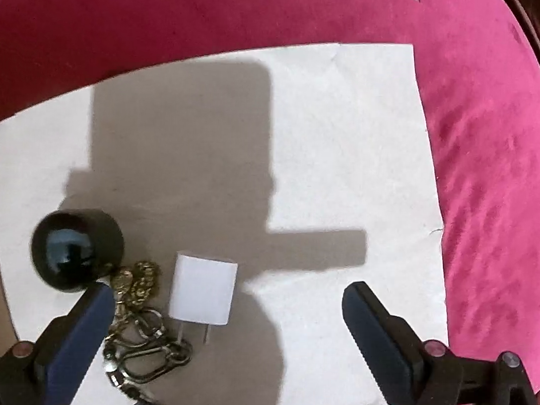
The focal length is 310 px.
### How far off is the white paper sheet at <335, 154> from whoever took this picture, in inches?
6.2

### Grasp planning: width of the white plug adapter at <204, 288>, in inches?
1.1

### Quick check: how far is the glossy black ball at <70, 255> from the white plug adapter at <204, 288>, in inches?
2.3

